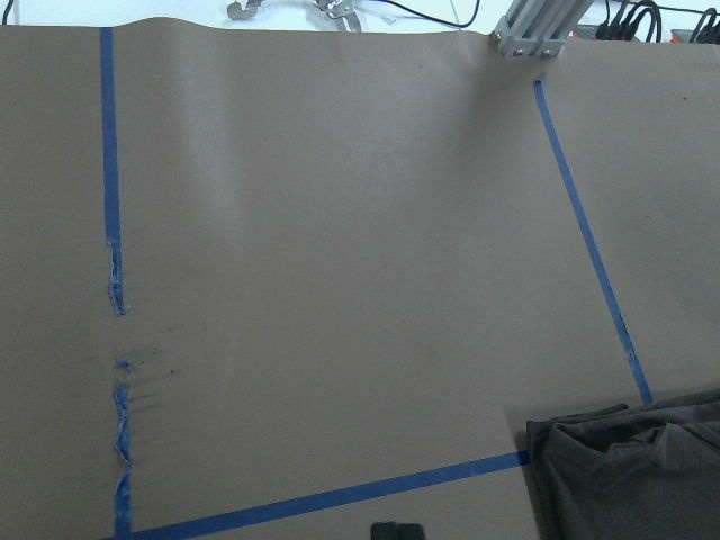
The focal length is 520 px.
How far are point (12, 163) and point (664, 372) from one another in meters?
0.545

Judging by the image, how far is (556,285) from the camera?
17.79 inches

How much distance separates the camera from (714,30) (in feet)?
2.304

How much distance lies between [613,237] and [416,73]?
24.0 centimetres

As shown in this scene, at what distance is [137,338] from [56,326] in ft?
0.173

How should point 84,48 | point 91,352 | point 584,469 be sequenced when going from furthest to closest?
point 84,48 → point 584,469 → point 91,352

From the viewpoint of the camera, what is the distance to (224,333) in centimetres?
37.6

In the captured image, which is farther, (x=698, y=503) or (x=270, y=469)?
(x=698, y=503)

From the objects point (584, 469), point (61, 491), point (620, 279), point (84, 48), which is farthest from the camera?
point (620, 279)

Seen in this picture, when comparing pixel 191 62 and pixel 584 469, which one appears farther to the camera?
pixel 191 62

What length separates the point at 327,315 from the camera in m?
0.397

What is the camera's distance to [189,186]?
1.343ft

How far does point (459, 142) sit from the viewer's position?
1.586 ft

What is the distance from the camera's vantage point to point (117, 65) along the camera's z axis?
431 mm

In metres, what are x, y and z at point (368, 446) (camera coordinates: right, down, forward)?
(0.006, 0.122, 0.370)

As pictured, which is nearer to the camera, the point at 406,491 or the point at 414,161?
the point at 406,491

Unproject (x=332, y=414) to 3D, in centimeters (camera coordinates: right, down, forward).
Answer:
(-2.0, 10.1, 37.2)

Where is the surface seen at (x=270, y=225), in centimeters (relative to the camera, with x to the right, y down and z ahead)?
(-7.1, -3.7, 41.3)

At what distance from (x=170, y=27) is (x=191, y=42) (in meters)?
0.022

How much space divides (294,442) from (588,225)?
0.326 m

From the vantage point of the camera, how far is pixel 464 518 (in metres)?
0.367

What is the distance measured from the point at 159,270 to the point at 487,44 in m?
0.390

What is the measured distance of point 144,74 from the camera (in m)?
0.434
